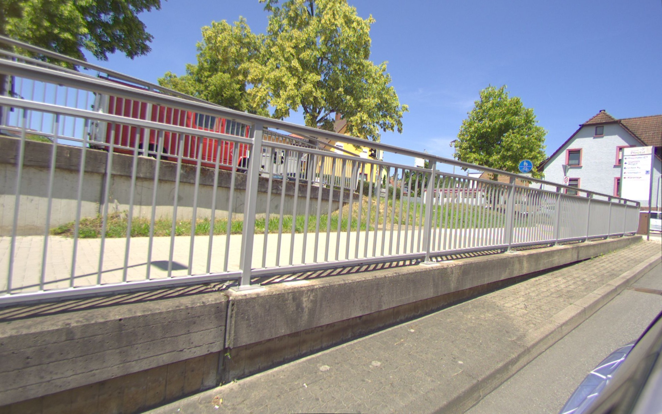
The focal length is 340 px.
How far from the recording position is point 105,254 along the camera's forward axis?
12.7 feet

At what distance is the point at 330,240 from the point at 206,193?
9.01ft

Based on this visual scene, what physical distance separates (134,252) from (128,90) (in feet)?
8.83

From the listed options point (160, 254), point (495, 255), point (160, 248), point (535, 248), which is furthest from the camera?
point (535, 248)

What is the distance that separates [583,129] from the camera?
33.5 m

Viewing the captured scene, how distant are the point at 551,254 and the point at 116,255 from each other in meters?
7.18

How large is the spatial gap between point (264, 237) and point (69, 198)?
303 centimetres

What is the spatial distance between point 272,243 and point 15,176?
3668 millimetres

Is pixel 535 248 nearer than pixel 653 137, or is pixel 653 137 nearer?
pixel 535 248

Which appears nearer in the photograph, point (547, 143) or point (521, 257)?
point (521, 257)

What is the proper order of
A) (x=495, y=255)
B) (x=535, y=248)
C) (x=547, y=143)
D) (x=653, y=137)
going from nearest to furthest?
(x=495, y=255), (x=535, y=248), (x=547, y=143), (x=653, y=137)

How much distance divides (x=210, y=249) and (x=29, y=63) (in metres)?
3.25

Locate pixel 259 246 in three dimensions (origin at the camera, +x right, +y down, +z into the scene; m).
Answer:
(-1.00, 0.63, 5.15)

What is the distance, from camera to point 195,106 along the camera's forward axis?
2337mm

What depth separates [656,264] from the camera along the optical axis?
8509 mm

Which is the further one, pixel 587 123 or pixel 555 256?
pixel 587 123

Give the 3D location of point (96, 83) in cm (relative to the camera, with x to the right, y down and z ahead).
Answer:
(-132, -66, 196)

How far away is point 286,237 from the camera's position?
6288mm

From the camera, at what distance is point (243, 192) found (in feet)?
25.2

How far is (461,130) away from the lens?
24219 mm

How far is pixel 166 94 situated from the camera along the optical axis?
7.18 feet

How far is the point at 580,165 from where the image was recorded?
33.5 metres

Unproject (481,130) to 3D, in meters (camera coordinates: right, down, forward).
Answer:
(10.29, -4.65, 22.73)
